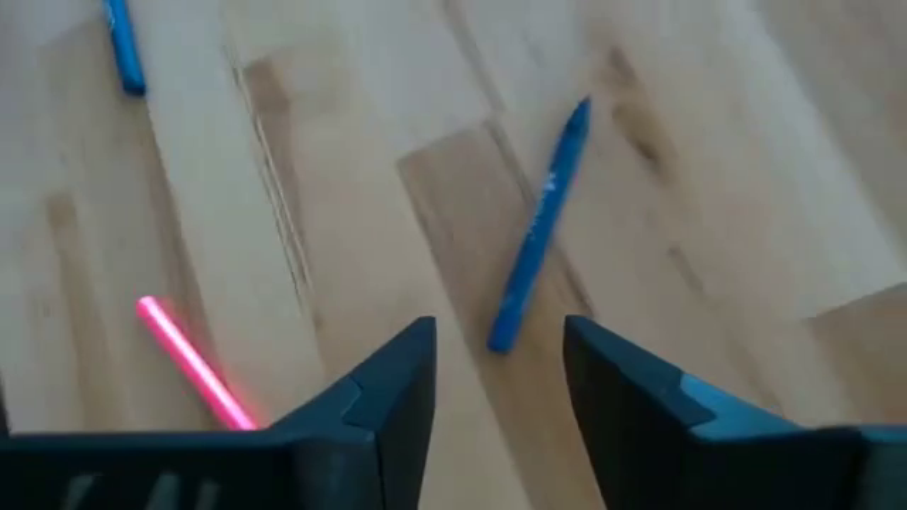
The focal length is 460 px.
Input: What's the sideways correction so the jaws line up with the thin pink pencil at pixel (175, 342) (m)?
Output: Left: 0.114 meters.
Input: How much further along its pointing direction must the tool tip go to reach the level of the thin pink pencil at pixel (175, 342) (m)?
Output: About 0.046 meters.
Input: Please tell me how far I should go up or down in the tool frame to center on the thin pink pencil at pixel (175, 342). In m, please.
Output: Down: 0.031 meters.
